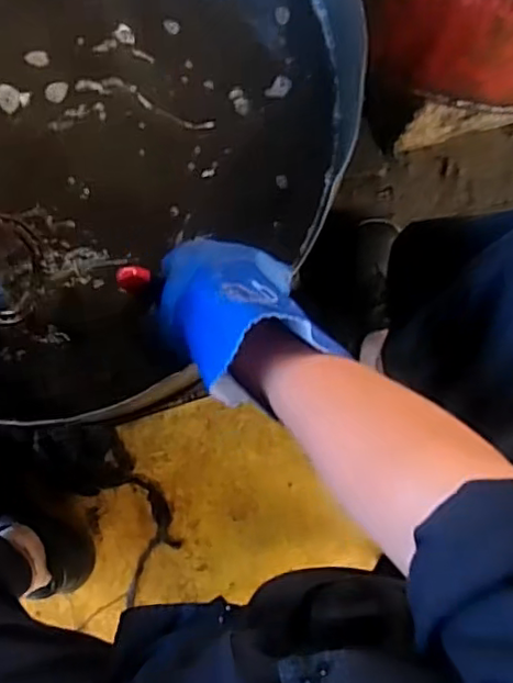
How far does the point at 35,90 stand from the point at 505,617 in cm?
56.5

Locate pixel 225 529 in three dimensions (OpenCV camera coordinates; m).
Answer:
(-0.045, 0.251, 0.853)

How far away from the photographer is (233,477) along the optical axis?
33.80 inches

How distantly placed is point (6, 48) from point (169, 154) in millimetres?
183

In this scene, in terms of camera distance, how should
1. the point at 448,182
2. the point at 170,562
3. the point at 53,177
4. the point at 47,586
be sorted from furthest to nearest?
the point at 448,182, the point at 170,562, the point at 47,586, the point at 53,177

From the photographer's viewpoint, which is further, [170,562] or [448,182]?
[448,182]

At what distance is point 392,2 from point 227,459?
0.520 meters

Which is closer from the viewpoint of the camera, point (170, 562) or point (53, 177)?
point (53, 177)

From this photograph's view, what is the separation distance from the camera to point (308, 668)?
10.87 inches

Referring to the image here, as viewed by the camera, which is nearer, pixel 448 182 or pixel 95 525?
pixel 95 525

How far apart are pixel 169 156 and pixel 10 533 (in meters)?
0.442

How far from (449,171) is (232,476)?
477 millimetres

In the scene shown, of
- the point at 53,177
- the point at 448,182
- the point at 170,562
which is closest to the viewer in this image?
the point at 53,177

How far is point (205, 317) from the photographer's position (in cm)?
42.6

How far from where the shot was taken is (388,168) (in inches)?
35.31

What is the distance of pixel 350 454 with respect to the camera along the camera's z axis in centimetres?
35.8

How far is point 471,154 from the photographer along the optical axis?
0.932 meters

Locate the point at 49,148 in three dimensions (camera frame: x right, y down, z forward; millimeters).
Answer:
(-190, -172, 595)

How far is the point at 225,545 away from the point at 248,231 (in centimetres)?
43.8

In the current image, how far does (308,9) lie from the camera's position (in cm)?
64.7

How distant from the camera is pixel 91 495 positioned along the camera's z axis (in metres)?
0.839

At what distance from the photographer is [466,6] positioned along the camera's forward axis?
0.616 m

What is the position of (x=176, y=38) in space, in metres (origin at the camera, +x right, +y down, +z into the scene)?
(-0.079, -0.268, 0.623)
